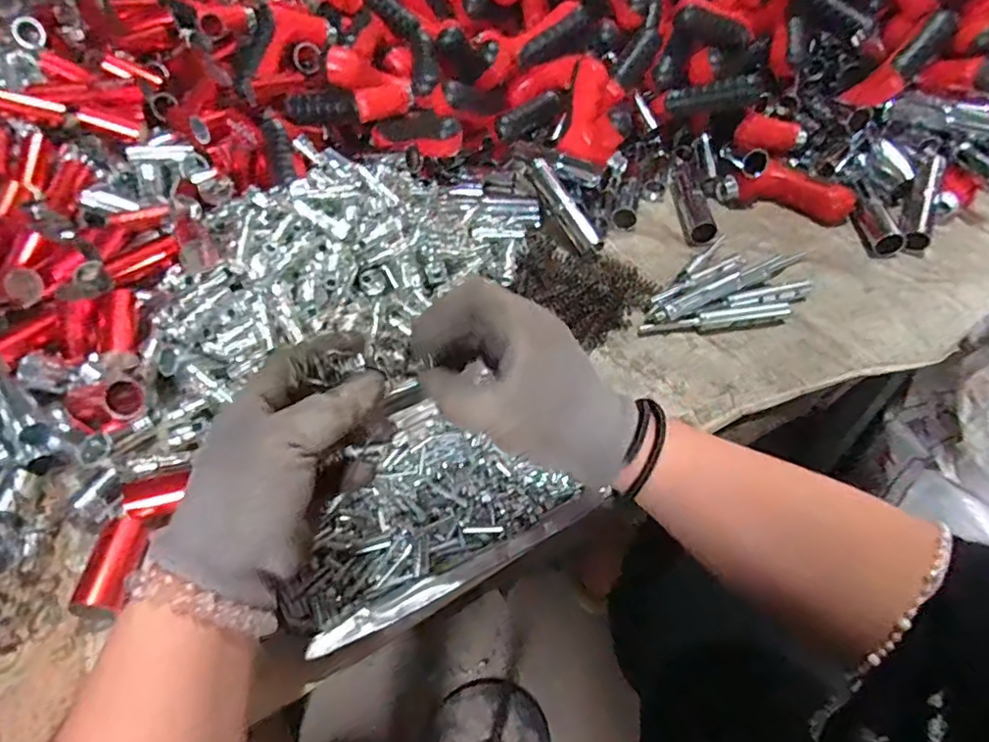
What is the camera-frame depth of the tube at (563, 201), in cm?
65.3
